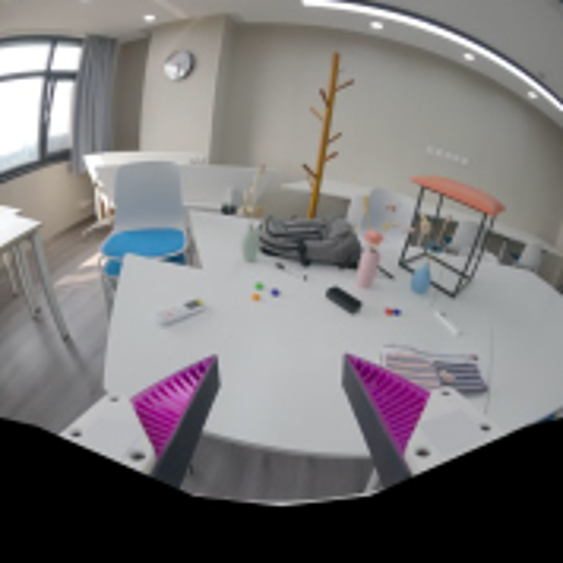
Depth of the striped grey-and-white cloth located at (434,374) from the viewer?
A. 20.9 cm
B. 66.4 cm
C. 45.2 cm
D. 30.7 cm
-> B
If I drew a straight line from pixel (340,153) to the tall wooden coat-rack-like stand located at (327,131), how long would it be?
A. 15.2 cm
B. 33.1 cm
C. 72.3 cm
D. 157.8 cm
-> D
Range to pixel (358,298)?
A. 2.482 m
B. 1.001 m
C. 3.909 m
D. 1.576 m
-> B
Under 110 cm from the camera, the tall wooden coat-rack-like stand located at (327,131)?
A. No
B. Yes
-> A
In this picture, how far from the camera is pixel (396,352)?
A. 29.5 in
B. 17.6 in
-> A
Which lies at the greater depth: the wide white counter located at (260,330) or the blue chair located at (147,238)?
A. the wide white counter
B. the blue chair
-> B
